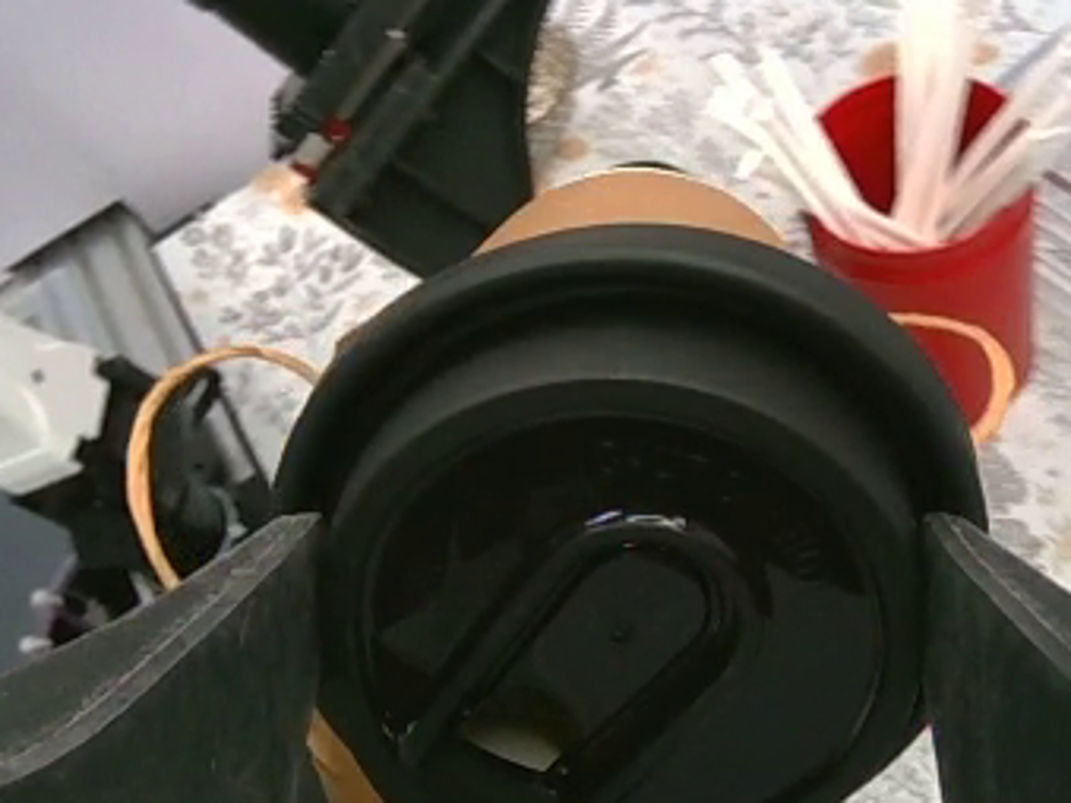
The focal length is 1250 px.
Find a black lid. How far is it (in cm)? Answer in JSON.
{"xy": [623, 475], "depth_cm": 13.5}
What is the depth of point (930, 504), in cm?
14.6
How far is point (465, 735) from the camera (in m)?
0.151
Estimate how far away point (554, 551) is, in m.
0.138
